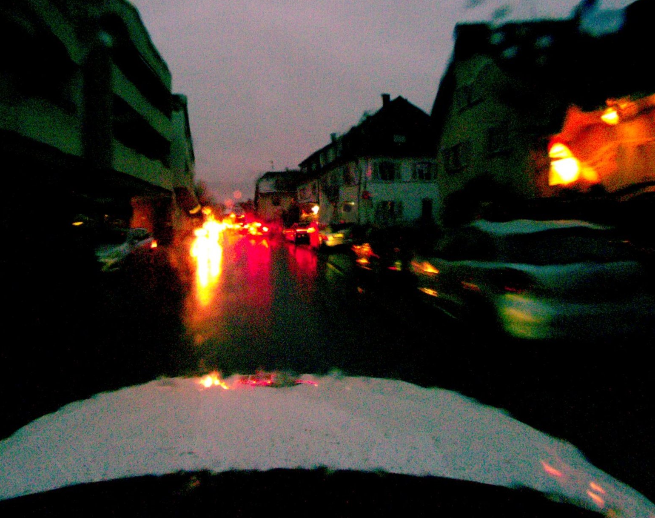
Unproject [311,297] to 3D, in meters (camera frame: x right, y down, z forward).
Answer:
(-0.38, 0.75, 8.41)

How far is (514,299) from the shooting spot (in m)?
4.43

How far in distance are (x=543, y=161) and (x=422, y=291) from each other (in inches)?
450

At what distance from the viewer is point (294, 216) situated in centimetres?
7002

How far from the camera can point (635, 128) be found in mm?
11352

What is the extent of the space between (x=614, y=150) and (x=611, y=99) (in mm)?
2125

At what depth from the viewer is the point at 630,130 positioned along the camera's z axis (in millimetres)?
11481

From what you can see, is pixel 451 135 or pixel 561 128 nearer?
pixel 561 128

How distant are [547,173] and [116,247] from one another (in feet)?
48.7

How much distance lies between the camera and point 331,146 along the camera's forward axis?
44193mm

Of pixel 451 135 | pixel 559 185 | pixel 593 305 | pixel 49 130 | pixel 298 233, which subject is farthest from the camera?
pixel 298 233

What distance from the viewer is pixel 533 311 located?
171 inches

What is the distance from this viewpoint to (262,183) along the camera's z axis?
69570mm

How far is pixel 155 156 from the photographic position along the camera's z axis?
2365cm

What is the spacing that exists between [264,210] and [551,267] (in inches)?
2600

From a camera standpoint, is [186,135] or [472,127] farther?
[186,135]

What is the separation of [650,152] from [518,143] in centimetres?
396

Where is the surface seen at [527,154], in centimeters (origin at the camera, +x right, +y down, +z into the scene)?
(711, -379, 1604)

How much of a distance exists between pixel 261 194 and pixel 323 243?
5033 centimetres

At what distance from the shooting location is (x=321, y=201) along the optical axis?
48536 millimetres

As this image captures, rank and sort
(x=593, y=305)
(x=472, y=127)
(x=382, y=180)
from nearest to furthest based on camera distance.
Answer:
(x=593, y=305), (x=472, y=127), (x=382, y=180)

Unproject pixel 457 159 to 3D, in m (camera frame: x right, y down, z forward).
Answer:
(6.69, -5.25, 22.79)

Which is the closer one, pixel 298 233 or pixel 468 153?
pixel 468 153
